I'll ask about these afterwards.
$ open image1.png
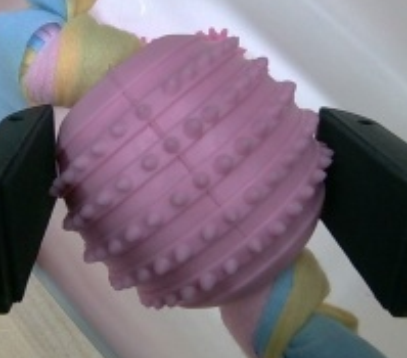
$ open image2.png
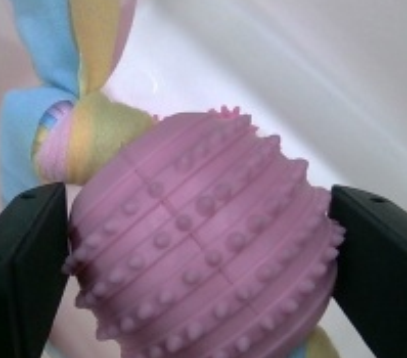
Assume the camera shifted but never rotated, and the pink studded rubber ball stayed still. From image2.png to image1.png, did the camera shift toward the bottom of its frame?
yes
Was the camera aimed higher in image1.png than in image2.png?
no
